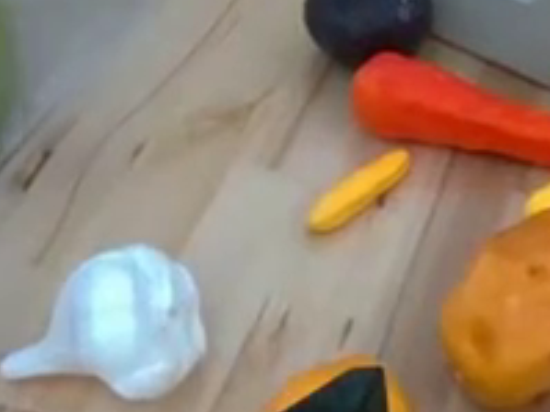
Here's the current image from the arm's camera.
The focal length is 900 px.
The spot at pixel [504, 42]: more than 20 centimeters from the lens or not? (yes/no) Yes.
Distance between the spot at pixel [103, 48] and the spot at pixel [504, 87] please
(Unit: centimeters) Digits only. 21.2
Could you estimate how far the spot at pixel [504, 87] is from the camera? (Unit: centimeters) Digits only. 48.2
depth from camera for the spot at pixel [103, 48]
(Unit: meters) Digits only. 0.512
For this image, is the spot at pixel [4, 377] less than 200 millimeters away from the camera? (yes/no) No.
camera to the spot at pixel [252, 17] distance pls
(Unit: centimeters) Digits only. 53.1
